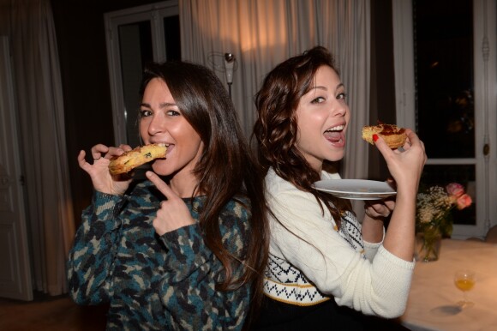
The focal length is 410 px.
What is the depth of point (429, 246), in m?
2.492
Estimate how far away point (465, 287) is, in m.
1.935
